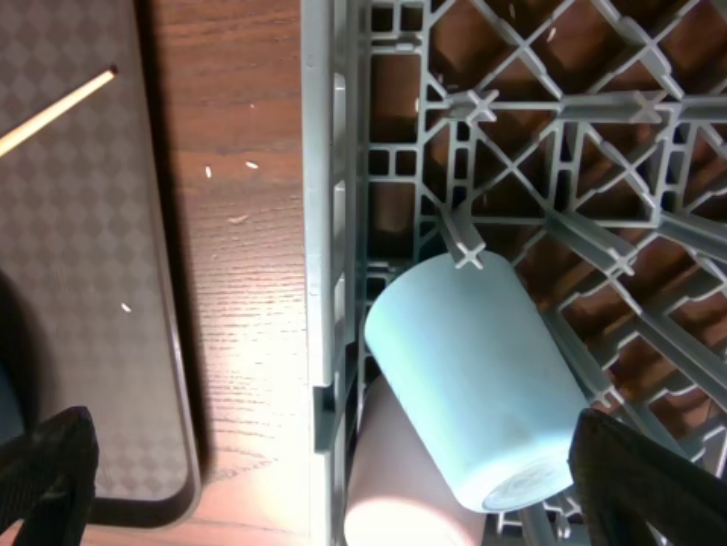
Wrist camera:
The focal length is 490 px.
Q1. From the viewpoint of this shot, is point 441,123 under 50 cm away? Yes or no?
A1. yes

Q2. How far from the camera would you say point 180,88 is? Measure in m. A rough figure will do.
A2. 0.26 m

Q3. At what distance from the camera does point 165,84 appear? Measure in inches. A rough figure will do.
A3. 10 in

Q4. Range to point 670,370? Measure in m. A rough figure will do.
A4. 0.28 m

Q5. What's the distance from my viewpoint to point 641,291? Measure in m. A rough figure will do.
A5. 0.27 m

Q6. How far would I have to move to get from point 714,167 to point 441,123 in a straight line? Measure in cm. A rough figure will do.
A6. 13 cm

